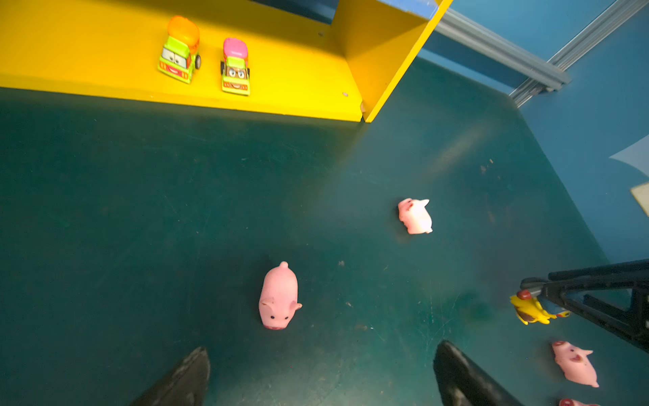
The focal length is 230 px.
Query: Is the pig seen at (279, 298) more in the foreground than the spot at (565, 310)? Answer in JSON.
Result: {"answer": true}
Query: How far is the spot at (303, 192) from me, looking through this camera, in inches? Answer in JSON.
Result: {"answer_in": 10.0}
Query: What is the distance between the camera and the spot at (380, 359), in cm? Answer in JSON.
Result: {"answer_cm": 21.4}
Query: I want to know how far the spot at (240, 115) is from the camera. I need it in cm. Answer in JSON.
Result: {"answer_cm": 26.0}
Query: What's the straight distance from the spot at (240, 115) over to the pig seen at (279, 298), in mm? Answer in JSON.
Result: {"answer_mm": 199}
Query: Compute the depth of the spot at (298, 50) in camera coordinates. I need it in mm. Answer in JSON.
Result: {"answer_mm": 329}
